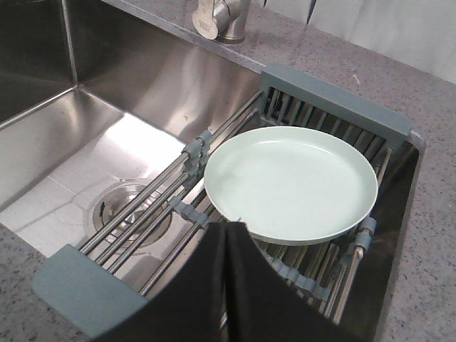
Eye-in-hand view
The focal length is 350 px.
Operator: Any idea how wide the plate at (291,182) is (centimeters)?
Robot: 16.6cm.
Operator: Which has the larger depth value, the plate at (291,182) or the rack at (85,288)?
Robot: The plate.
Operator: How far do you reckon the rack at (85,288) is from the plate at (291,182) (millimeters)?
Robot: 233mm.
